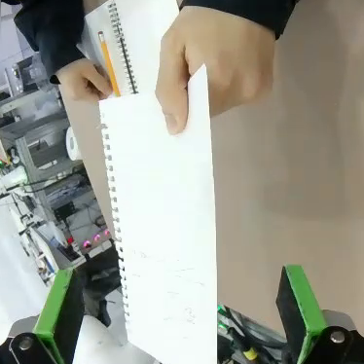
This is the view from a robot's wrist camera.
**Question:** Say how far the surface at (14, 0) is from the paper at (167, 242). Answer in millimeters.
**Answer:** 586 mm

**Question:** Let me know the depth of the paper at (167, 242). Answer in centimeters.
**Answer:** 24.0 cm

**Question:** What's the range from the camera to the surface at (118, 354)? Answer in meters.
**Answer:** 0.722 m

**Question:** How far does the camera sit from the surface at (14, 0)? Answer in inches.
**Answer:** 22.0 in

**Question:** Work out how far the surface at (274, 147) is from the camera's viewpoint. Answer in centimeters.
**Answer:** 37.7 cm

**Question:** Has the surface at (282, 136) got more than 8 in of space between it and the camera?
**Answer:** Yes

